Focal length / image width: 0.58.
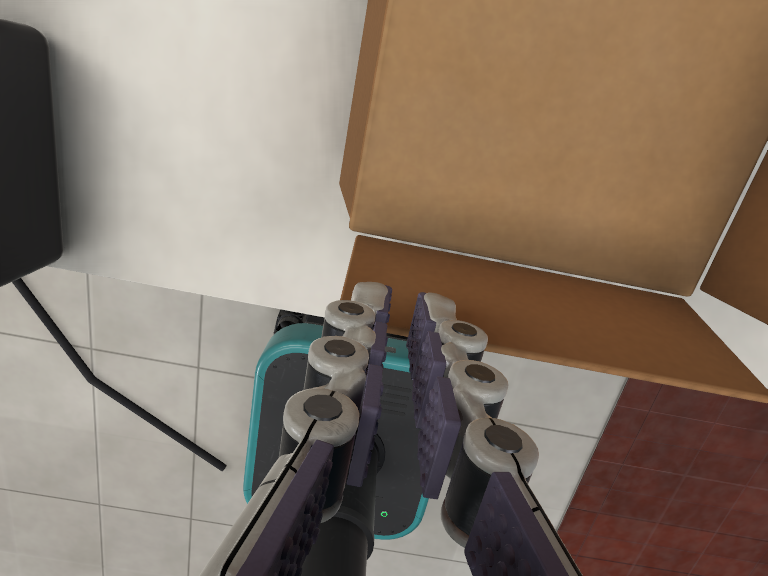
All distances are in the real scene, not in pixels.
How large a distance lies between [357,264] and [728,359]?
179 mm

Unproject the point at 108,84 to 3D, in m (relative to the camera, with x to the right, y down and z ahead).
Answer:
(-0.208, -0.154, 0.344)

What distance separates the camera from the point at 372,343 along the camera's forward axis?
0.120 metres

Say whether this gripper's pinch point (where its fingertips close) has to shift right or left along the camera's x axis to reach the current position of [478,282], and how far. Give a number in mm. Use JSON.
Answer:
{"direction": "right", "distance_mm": 42}

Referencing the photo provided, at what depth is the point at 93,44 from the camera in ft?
1.097

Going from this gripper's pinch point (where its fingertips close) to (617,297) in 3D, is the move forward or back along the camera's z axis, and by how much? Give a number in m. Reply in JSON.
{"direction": "forward", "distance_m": 0.095}

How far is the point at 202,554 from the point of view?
1583mm

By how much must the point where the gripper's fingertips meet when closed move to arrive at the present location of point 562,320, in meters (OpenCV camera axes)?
(0.078, -0.002, 0.064)

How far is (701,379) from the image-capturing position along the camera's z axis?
0.193m

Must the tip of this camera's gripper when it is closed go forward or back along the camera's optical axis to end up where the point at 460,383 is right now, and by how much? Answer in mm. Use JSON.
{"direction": "back", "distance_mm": 39}

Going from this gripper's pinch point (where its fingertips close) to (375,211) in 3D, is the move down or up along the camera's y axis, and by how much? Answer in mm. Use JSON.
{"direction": "up", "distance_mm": 58}

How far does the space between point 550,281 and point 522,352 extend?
73mm

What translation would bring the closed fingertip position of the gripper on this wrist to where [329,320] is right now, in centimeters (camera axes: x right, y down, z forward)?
(-2.1, -0.8, -1.8)

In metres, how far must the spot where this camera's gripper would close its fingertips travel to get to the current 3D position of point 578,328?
0.104

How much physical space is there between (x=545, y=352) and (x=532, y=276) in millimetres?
67

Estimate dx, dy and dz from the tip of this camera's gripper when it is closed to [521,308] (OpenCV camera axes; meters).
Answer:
(0.060, -0.007, 0.066)

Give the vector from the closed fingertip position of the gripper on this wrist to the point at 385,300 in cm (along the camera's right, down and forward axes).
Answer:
(-0.5, -1.3, 0.0)

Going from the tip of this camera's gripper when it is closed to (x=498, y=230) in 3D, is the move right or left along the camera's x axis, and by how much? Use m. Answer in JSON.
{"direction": "right", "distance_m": 0.057}

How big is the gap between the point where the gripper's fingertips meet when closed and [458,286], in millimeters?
81

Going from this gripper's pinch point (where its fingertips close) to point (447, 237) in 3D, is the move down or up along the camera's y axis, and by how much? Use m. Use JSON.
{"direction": "up", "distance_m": 0.045}
